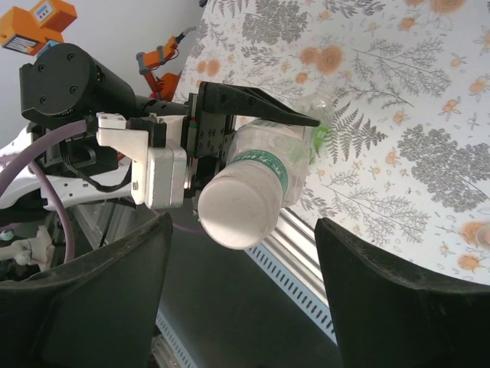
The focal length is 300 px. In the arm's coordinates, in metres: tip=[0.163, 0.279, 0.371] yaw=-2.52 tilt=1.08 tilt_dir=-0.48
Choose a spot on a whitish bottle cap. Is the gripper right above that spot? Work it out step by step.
Whitish bottle cap: at (239, 206)
Spot straight below the gripper: (242, 221)
Gap right in the image ~ 0.000 m
Gap up in the image ~ 0.007 m
Image right, in the arm's axes = (cos(yaw), sin(yaw)) = (cos(-2.52), sin(-2.52)) = (-0.813, -0.582)
Image up, in the arm's axes = (-sin(yaw), cos(yaw)) = (0.582, -0.813)
Move = gap right * image right + gap up * image up = 0.000 * (-0.813, -0.582) + 0.007 * (0.582, -0.813) = (0.004, -0.006) m
Target = tip + move = (0.163, 0.279) + (0.004, -0.006) = (0.167, 0.273) m
Length of the move = sqrt(0.004**2 + (-0.006)**2) = 0.007 m
Lined up (within 0.02 m)? 0.007 < 0.02, so yes
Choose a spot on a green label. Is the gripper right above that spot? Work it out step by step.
Green label: at (261, 156)
Spot straight below the gripper: (242, 221)
Gap right in the image ~ -0.014 m, ignoring height (the point only appears right of the landing spot because of the viewpoint)
Gap up in the image ~ 0.036 m
Image right, in the arm's axes = (cos(yaw), sin(yaw)) = (cos(-2.52), sin(-2.52)) = (-0.813, -0.582)
Image up, in the arm's axes = (-sin(yaw), cos(yaw)) = (0.582, -0.813)
Move = gap right * image right + gap up * image up = -0.014 * (-0.813, -0.582) + 0.036 * (0.582, -0.813) = (0.032, -0.021) m
Target = tip + move = (0.163, 0.279) + (0.032, -0.021) = (0.195, 0.258) m
Length of the move = sqrt(0.032**2 + (-0.021)**2) = 0.038 m
Lined up (within 0.02 m)? 0.038 >= 0.02, so no
